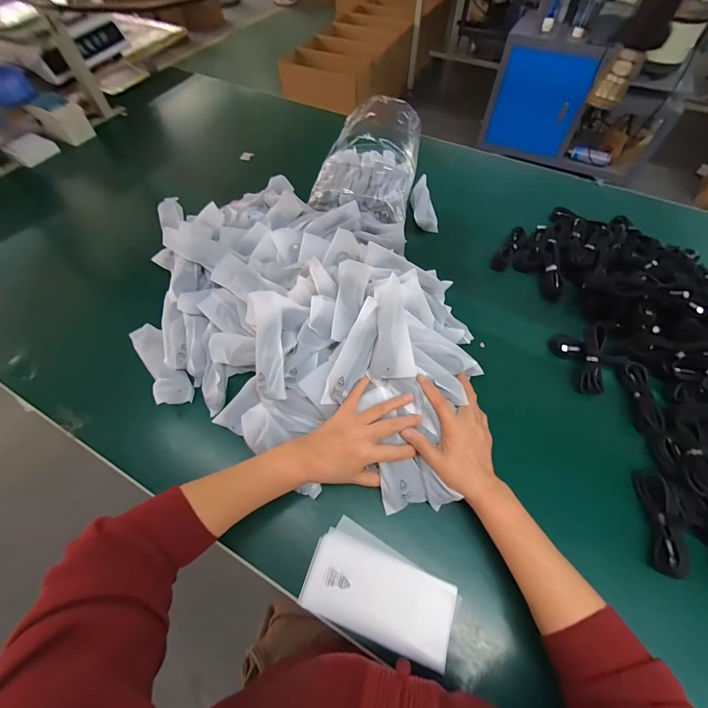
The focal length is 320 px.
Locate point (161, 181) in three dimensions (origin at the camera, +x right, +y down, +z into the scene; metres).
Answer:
(-0.673, -0.602, 1.136)

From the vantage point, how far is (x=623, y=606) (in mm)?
418

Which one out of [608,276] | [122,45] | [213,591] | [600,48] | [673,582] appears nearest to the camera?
[673,582]

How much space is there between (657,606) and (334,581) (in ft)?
1.32

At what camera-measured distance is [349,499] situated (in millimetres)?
424

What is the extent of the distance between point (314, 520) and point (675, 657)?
46.0 centimetres

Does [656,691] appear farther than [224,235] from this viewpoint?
No

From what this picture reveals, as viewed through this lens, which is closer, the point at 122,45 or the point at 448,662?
the point at 448,662

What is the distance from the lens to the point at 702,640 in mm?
382

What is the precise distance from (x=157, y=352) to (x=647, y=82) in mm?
2379

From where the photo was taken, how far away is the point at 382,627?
0.36 metres

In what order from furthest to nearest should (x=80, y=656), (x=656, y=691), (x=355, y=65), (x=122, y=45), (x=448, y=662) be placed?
1. (x=355, y=65)
2. (x=122, y=45)
3. (x=448, y=662)
4. (x=656, y=691)
5. (x=80, y=656)

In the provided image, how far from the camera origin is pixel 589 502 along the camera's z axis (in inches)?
19.21

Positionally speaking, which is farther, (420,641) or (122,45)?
(122,45)

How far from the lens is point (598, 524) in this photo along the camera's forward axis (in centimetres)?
47.0

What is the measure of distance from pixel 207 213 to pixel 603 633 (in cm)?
77.4

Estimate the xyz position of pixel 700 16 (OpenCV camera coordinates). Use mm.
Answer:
(1419, -1384, 1332)

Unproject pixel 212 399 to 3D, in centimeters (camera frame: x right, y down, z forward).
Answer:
(-20.3, 6.5, 46.5)

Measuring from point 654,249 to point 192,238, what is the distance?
2.738 ft

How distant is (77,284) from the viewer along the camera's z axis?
1010 mm

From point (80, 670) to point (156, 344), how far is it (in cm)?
38.2

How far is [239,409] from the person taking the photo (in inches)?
17.89

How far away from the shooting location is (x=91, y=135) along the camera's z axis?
84.9cm
